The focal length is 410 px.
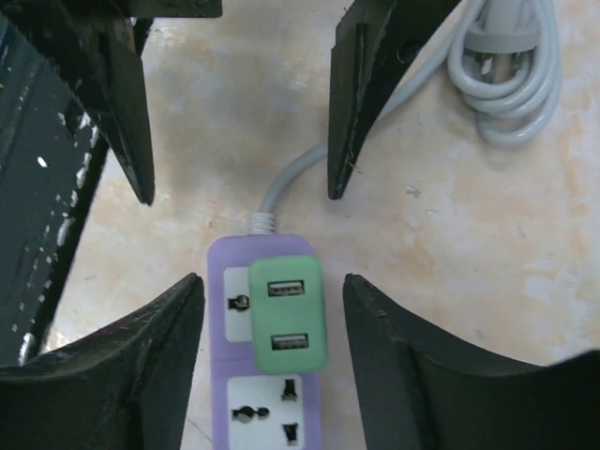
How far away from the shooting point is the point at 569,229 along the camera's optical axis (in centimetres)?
22.8

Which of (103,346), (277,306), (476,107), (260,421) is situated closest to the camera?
(103,346)

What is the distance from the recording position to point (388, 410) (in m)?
0.090

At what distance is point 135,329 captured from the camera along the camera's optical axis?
91mm

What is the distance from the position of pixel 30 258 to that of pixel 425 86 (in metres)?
0.233

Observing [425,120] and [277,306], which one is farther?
[425,120]

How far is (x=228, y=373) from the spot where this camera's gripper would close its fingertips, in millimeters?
57

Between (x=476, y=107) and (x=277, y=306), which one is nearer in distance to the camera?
(x=277, y=306)

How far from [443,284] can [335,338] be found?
66 millimetres

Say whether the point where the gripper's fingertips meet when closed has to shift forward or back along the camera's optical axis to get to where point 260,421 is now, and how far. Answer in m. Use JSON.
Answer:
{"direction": "forward", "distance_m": 0.026}

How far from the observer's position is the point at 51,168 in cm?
21.0

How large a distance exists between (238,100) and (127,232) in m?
0.094

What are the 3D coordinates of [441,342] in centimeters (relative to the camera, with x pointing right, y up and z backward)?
(3.0, -2.5, -8.6)

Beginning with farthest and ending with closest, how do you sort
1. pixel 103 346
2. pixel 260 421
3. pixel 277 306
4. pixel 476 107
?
pixel 476 107 → pixel 260 421 → pixel 277 306 → pixel 103 346

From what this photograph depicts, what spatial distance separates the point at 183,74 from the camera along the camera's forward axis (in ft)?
0.728

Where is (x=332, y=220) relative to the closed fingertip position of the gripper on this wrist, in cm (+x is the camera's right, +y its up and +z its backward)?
(2.6, 2.4, -7.1)

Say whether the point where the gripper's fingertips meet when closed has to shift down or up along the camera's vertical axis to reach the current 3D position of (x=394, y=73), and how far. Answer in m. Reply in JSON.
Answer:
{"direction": "up", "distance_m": 0.073}

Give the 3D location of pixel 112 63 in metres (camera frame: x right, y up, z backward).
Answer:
(-0.065, 0.056, -0.138)

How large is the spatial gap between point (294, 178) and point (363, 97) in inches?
3.22

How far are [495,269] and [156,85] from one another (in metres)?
0.211

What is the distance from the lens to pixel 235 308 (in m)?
0.181

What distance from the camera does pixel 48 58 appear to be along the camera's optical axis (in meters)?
0.121

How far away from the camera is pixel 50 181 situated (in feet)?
0.688

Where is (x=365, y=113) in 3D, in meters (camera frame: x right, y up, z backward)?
(0.024, 0.041, -0.152)

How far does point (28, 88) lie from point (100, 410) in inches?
8.44

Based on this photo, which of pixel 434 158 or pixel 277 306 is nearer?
pixel 277 306

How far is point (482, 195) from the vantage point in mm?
227
